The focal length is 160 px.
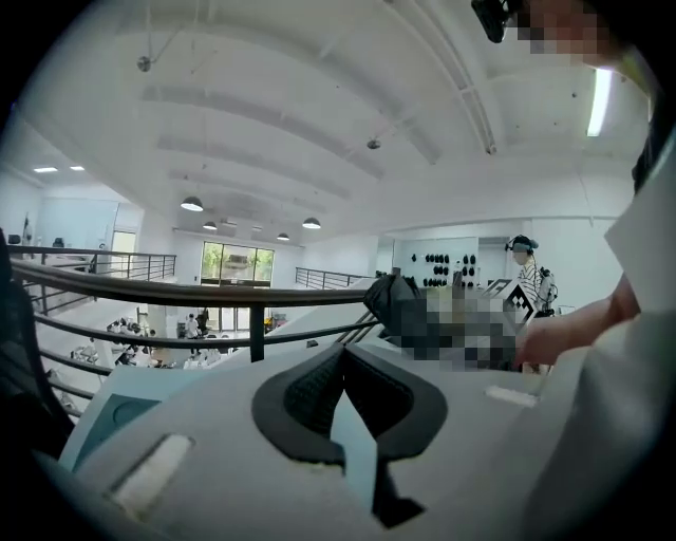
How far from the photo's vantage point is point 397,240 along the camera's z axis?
5597 millimetres

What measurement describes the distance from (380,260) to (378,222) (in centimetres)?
199.1

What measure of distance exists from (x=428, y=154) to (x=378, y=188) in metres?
1.711

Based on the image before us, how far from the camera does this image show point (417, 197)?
3.212 metres

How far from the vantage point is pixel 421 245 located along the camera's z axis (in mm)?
5004

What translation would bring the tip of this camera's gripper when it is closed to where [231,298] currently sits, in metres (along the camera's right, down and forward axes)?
(-0.416, 0.071, 0.419)

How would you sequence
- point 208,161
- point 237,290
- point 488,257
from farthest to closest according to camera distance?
1. point 488,257
2. point 208,161
3. point 237,290

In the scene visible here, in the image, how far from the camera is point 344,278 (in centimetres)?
517.3

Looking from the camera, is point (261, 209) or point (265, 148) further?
point (261, 209)

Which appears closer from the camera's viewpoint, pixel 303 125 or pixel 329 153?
pixel 303 125

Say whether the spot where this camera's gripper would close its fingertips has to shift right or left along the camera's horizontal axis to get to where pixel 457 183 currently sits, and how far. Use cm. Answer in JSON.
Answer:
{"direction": "right", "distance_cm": 227.9}

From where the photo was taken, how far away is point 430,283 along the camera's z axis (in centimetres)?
468.4

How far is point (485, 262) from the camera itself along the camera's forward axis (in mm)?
3502

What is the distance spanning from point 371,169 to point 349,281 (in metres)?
3.292

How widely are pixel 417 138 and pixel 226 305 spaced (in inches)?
142.86

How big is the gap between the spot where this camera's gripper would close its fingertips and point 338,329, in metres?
0.850

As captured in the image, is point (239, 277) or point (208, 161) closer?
point (208, 161)

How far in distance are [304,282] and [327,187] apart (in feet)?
12.352

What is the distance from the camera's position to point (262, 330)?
62.7cm

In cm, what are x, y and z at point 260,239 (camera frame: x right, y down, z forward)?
(-342.4, -113.5, 639.7)

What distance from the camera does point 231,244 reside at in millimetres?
6131

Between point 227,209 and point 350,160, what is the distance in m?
4.778

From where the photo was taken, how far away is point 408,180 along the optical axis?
342.7cm

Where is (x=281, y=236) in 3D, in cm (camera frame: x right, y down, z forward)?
(-241.5, -122.1, 630.4)

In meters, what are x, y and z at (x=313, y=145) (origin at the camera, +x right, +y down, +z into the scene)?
(-0.583, -2.620, 2.961)

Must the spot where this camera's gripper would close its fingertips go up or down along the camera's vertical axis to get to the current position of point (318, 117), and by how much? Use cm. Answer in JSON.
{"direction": "up", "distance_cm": 277.2}

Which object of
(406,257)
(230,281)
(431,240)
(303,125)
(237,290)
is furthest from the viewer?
(230,281)
